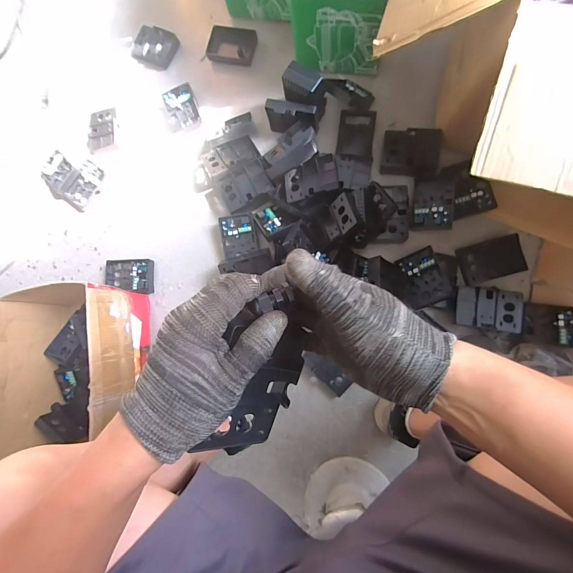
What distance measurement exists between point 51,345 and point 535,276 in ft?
3.704

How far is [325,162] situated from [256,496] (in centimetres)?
65.4

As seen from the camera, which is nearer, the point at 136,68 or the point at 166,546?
the point at 166,546

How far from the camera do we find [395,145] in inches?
27.32

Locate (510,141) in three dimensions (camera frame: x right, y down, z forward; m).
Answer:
(0.284, -0.185, 0.386)

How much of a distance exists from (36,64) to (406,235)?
3.760 feet

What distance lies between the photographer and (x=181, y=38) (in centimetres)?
82.7

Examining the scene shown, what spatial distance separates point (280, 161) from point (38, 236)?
0.712m

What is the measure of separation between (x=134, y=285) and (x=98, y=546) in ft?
2.106

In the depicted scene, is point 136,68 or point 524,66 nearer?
point 524,66

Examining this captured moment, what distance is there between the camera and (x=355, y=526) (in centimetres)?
39.6

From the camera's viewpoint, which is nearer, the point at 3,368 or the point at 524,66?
the point at 524,66

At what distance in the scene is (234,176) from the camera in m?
0.734

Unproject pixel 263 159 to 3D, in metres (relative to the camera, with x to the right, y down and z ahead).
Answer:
(-0.055, -0.307, 0.732)

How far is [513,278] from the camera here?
2.222 ft

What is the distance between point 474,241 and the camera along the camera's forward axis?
0.681 metres

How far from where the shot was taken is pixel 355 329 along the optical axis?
0.201 m

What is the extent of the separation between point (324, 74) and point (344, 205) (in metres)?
0.393

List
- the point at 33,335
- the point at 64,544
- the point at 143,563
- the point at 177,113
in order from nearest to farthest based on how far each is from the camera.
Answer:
the point at 64,544
the point at 143,563
the point at 33,335
the point at 177,113

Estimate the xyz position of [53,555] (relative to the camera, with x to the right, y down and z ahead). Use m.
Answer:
(-0.146, 0.168, 0.190)

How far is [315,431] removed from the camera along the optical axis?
27.54 inches

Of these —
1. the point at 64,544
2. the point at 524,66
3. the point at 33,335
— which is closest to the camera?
the point at 64,544

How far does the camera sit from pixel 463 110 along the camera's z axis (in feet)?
1.888
